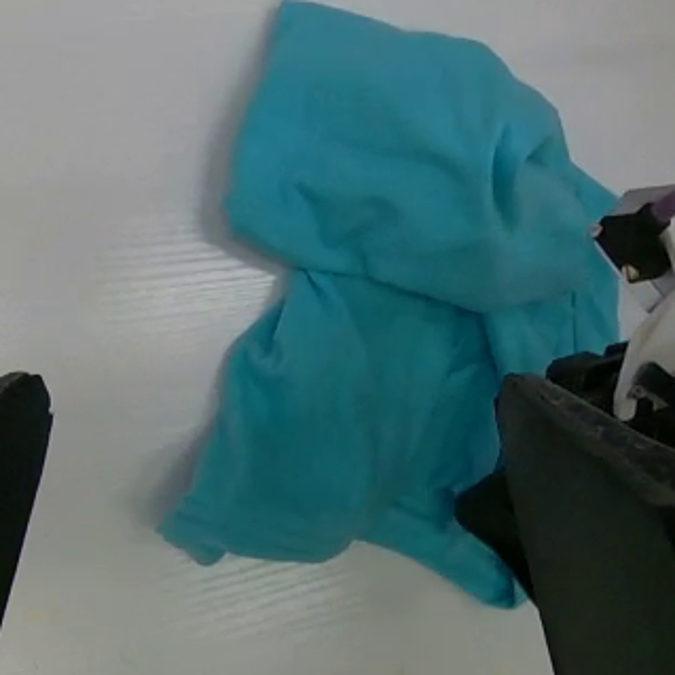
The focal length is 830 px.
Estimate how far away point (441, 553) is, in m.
0.408
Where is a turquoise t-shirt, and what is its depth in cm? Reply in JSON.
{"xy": [384, 312], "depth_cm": 39.4}
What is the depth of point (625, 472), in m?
0.096
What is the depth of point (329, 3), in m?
0.412
